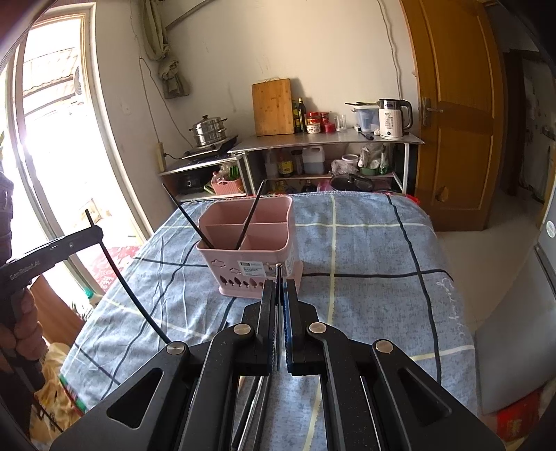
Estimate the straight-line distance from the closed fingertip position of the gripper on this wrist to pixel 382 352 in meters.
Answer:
0.079

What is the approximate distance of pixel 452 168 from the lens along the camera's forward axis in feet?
3.409

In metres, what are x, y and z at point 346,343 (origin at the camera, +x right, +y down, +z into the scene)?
(0.025, 0.039, 0.065)

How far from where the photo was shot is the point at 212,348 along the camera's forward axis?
0.064m

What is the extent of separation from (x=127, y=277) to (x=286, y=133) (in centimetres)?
142.8

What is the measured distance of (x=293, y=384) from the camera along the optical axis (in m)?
0.224

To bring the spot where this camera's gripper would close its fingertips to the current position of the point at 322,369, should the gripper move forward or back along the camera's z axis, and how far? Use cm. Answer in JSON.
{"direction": "back", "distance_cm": 6.6}

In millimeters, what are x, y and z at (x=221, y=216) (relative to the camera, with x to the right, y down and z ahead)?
(-100, -29, 378)

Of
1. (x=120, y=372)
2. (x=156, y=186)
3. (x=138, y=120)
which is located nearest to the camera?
(x=120, y=372)

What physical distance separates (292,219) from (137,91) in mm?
1671

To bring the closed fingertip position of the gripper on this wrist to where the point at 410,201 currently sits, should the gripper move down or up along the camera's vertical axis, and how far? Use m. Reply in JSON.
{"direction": "up", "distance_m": 0.123}

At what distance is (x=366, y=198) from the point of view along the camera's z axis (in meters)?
0.550

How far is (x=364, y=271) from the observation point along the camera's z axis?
356mm

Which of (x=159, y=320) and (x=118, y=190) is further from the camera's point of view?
(x=118, y=190)

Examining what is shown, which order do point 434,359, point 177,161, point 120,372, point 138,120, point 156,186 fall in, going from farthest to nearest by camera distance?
point 177,161, point 156,186, point 138,120, point 120,372, point 434,359

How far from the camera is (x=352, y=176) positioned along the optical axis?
4.236 feet

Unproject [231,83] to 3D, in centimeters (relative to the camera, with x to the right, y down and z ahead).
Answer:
(-36.6, -121.3, 139.6)

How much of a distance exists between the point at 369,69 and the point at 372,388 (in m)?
1.744

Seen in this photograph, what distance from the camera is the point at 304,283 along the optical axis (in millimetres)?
365

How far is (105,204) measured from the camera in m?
2.828

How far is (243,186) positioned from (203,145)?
0.447 meters

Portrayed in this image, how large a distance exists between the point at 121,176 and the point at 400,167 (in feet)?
6.541

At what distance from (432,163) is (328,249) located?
1.238 m

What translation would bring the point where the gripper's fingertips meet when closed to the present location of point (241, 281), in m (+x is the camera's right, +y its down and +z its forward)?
(-0.060, 0.044, 0.217)

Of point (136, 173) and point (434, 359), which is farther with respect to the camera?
point (136, 173)

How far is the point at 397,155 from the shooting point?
1.319m

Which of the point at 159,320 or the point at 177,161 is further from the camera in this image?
the point at 177,161
